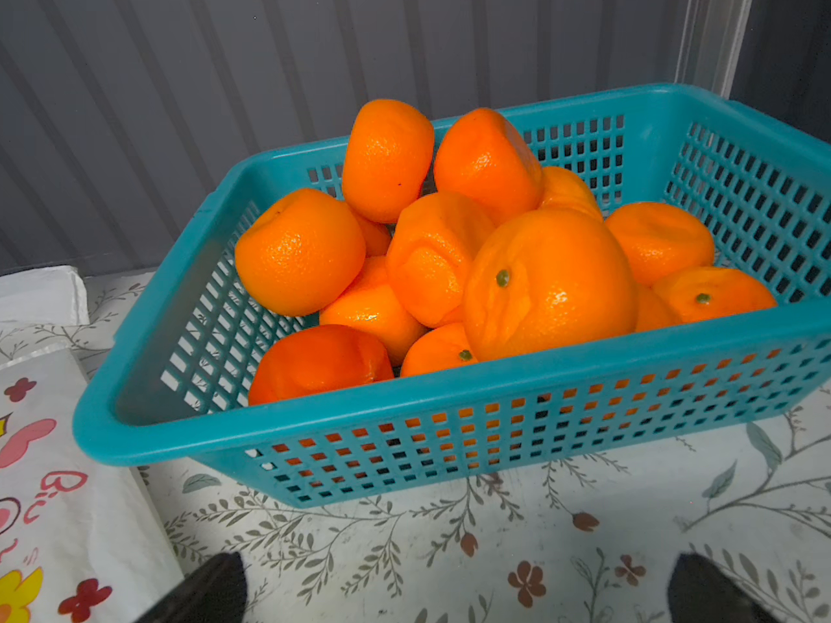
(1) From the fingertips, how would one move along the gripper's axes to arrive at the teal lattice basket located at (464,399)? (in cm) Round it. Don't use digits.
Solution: Left by zero centimetres; up by one centimetre; forward by five centimetres.
